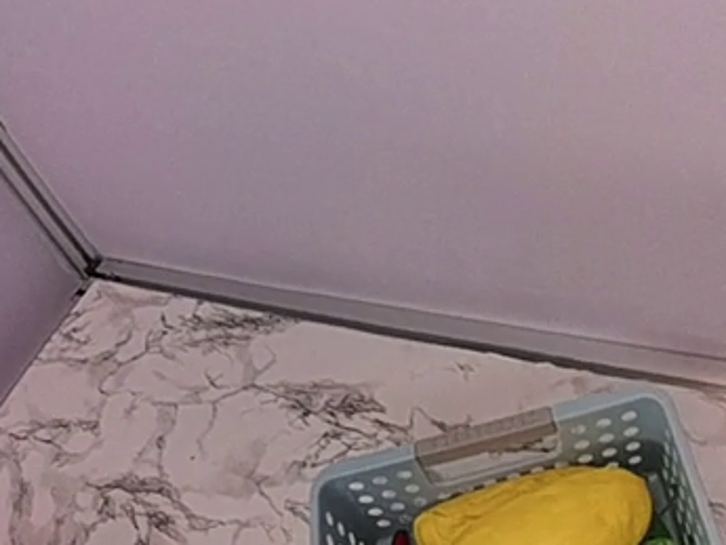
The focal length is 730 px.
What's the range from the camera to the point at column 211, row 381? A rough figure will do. 0.62 metres
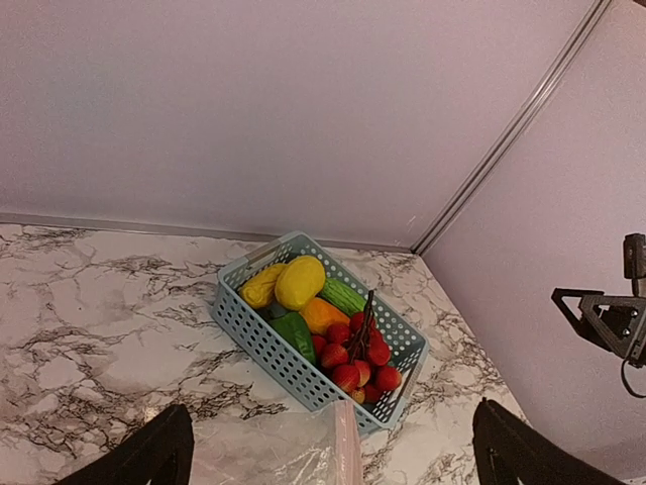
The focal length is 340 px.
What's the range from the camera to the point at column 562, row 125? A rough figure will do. 0.66 metres
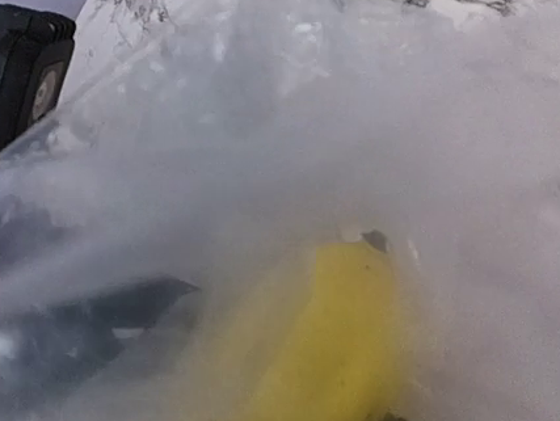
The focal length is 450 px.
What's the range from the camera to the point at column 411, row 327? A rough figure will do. 0.14 metres
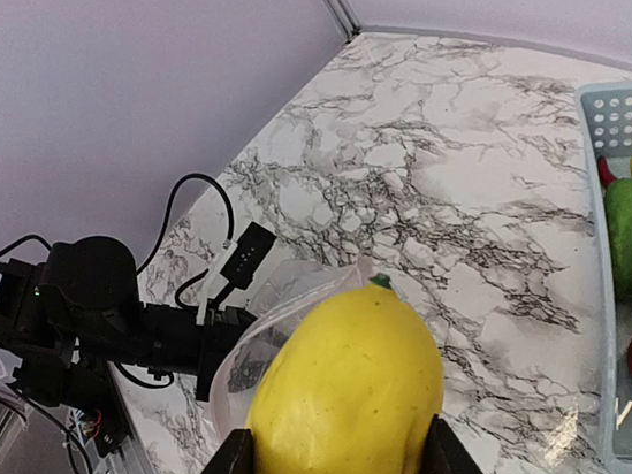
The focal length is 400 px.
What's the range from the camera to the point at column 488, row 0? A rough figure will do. 0.46 metres
